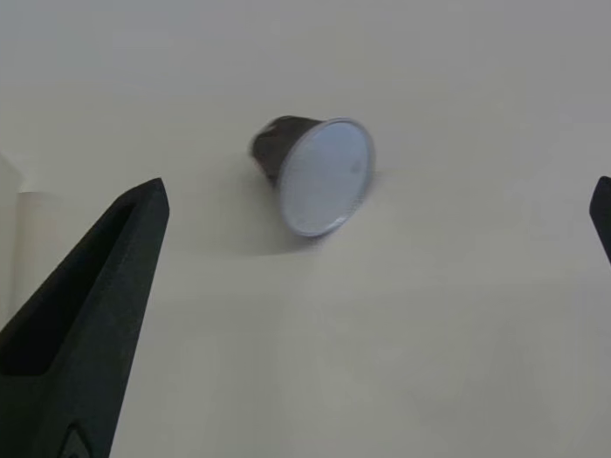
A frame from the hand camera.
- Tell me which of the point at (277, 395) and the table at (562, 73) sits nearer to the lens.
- The point at (277, 395)
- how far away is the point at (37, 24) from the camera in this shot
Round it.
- Around 9 inches
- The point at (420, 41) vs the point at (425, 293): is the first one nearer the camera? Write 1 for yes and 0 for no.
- 0
